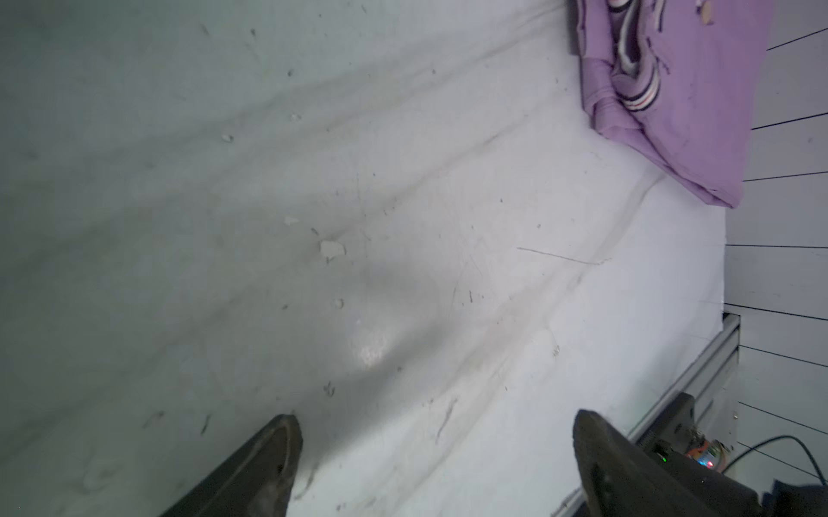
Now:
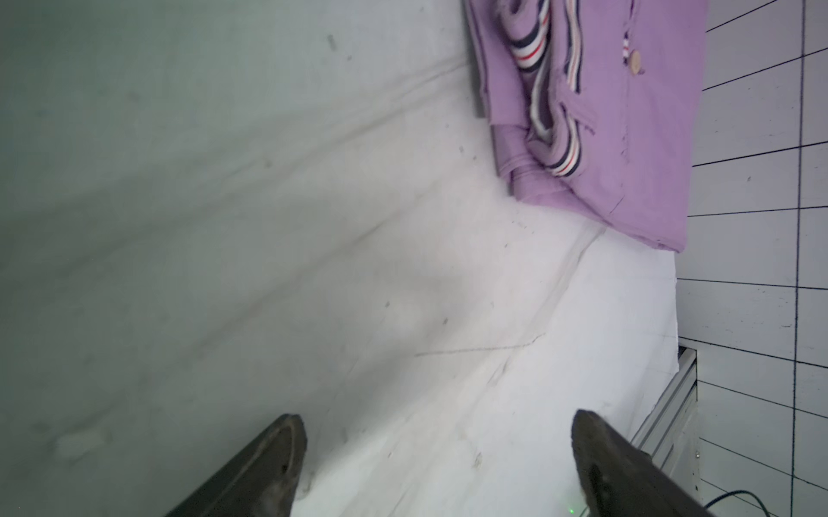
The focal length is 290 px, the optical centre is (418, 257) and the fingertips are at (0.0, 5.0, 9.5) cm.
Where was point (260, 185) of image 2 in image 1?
[428, 86]
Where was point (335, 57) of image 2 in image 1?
out of view
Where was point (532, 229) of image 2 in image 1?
[606, 162]
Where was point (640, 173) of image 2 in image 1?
[704, 120]
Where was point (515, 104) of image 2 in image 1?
[605, 41]
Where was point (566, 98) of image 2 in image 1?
[651, 34]
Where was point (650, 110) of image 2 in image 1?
[715, 61]
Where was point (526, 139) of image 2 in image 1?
[611, 73]
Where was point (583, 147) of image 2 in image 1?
[661, 82]
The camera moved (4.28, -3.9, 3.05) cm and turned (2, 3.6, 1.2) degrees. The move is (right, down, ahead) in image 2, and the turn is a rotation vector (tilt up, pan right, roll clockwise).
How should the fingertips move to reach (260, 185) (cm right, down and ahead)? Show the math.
Same point in image 1: (428, 86)
Lens distortion: small
Corrected for the turn = (428, 86) rotated by (-2, -3.6, -1.2) degrees = (406, 99)
Shift in x = 406 − 260 = 146 px
Pixels from centre = 406 − 418 = -12 px
Depth = (focal length × move right − pixels from centre × move ahead) ÷ shift = (290 × 4.28 − (-12) × 3.05) ÷ 146 = (1241.2 − (-36.6)) ÷ 146 = 1277.8 ÷ 146 = 8.8 cm
Right of the camera = (x − centre x) × depth ÷ focal length = (260 − 418) × 8.8 ÷ 290 = -4.8 cm
Down from the camera = (y − centre y) × depth ÷ focal length = (185 − 257) × 8.8 ÷ 290 = -2.2 cm
Offset = (right, down, depth) − fingertips = (-4.8, -2.2, 8.8) − (0.0, 5.0, 9.5) = (-4.8, -7.2, -0.7) cm
If I closed now, would that point be between the fingertips? no
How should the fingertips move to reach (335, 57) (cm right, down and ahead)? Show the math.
Same point in image 1: out of view, so can't triangulate
Depth ≈ 9.7 cm
Right of the camera ≈ -2.8 cm
Down from the camera ≈ -6.3 cm
Offset = (right, down, depth) − fingertips = (-2.8, -6.3, 9.7) − (0.0, 5.0, 9.5) = (-2.8, -11.3, 0.2) cm
If I closed now, would that point be between the fingertips? no
